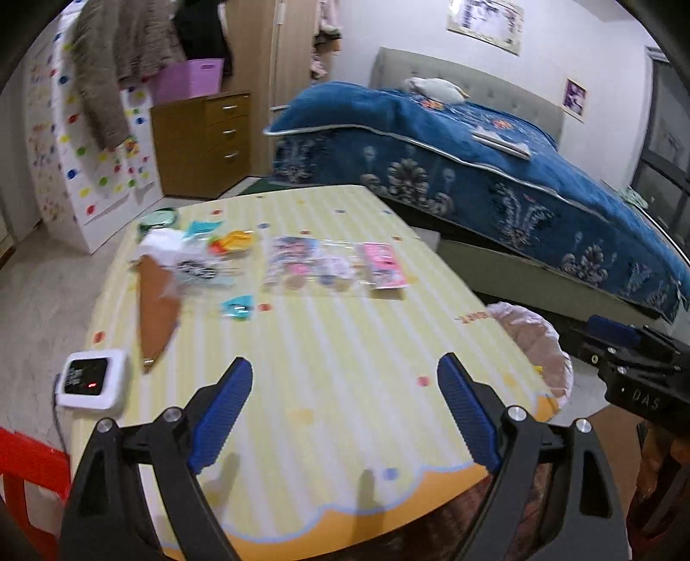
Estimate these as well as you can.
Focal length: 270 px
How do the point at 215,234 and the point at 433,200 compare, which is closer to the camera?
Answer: point at 215,234
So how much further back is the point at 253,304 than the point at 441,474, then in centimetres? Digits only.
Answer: 9.8
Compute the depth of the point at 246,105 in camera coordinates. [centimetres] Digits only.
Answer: 118.2
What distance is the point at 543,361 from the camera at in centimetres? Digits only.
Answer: 47.4
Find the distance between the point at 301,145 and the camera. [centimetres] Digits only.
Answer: 55.7
